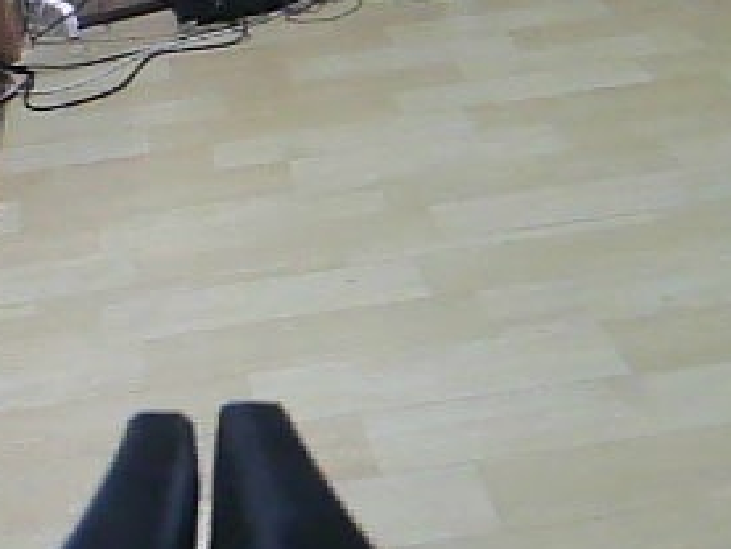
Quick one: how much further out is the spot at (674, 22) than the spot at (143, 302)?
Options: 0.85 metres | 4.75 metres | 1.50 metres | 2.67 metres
0.85 metres
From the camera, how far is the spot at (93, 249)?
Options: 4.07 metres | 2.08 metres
2.08 metres
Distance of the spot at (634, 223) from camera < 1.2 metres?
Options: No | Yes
No
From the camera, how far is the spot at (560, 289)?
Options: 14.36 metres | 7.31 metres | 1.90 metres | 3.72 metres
1.90 metres
